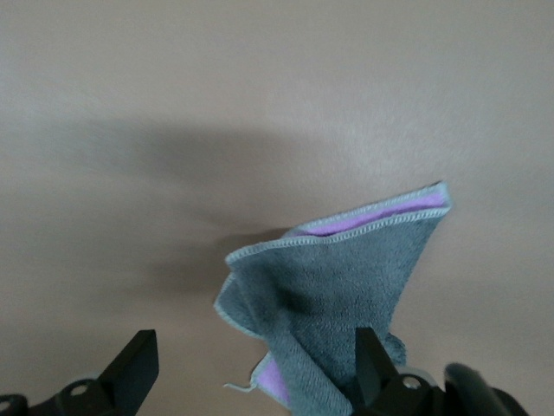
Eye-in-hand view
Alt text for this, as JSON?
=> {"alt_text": "Grey-blue and purple cloth by a black robot gripper over a plain beige surface"}
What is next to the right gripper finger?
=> A grey-blue cloth is next to the right gripper finger.
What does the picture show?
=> A crumpled grey-blue cloth with purple on its other side is near two black gripper fingers, against a plain beige surface.
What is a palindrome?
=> A palindrome is a word or phrase that reads the same forwards and backwards, such as "level".
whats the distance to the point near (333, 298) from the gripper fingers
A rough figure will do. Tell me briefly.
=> Estimated at 68mm.
